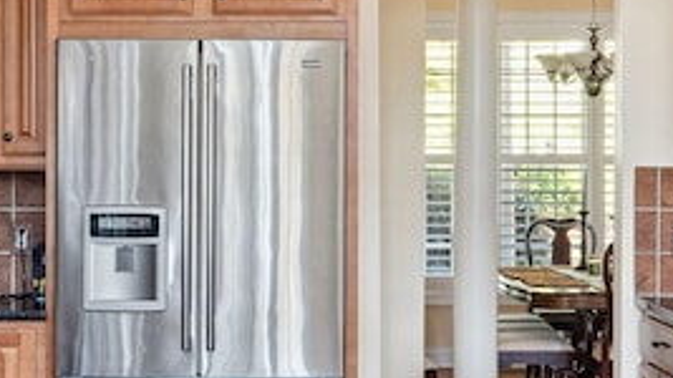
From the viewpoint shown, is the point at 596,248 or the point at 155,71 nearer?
the point at 155,71

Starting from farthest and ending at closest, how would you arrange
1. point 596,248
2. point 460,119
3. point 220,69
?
point 596,248
point 460,119
point 220,69

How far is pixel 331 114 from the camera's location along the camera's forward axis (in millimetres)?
4082

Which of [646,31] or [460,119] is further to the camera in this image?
[460,119]

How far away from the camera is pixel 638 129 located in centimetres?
476

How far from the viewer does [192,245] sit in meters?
4.08

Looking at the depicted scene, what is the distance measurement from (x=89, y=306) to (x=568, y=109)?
528 cm

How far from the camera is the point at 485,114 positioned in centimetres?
563

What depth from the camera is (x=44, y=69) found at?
4430 mm

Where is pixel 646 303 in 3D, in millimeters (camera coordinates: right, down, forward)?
(1103, 407, 4675)

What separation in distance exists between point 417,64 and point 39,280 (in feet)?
6.69

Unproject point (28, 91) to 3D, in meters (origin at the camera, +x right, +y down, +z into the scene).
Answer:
(-1.06, -0.33, 4.44)

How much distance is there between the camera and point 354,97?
4.13 meters

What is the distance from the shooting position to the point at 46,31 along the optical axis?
4.22 meters

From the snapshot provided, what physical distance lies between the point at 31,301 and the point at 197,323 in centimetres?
81

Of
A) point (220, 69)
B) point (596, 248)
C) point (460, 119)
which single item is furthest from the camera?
point (596, 248)

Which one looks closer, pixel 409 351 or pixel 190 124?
pixel 190 124

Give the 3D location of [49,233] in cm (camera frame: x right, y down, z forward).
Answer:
(-91, 14, 411)

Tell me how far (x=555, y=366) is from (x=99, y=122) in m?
3.40

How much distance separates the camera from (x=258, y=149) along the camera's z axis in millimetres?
4084

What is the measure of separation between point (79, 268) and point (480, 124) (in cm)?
216

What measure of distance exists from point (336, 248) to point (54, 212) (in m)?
0.90

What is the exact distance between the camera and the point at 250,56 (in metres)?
4.07
